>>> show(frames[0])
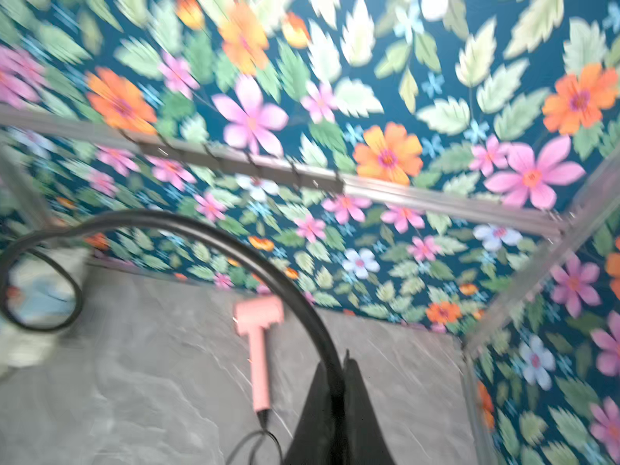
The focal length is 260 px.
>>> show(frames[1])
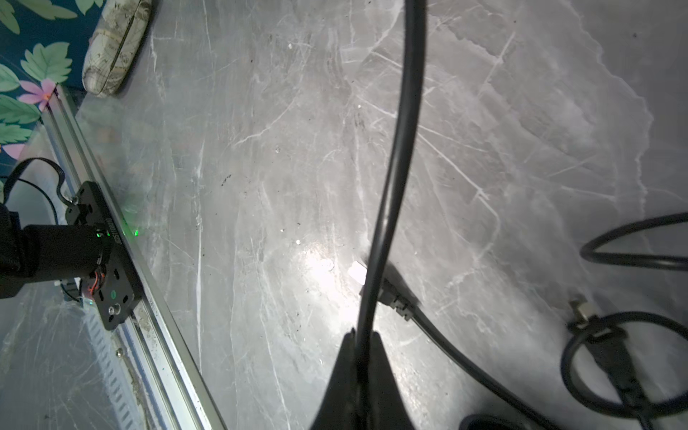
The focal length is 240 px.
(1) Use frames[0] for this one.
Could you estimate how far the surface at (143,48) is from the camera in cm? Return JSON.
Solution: {"result_cm": 41.3}
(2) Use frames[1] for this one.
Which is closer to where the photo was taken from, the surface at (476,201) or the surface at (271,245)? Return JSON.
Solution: {"result": "surface at (476,201)"}
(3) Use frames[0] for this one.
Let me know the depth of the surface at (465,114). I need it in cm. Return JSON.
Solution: {"result_cm": 36.0}
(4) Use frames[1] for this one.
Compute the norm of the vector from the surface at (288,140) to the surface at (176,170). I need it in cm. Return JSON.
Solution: {"result_cm": 17.2}
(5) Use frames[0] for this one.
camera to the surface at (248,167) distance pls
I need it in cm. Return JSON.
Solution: {"result_cm": 48.7}
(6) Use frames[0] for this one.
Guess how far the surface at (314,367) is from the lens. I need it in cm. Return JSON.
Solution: {"result_cm": 62.0}
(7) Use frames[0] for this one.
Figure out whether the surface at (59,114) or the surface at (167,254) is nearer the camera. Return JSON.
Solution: {"result": "surface at (59,114)"}
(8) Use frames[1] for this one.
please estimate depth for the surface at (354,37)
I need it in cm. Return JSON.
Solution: {"result_cm": 22.9}
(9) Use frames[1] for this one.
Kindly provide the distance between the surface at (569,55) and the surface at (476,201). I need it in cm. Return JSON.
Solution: {"result_cm": 11.2}
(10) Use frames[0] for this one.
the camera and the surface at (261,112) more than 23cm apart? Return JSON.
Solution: {"result": true}
